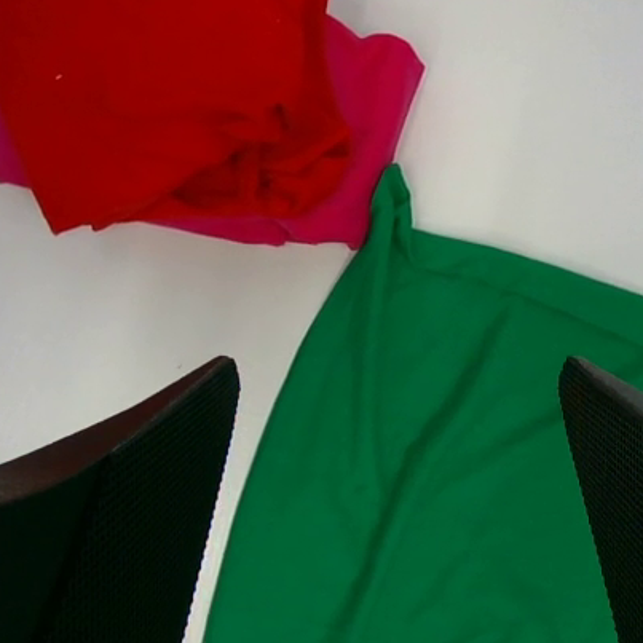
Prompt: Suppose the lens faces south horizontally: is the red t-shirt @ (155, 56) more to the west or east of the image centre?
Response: east

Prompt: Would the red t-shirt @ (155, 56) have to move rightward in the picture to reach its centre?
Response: yes

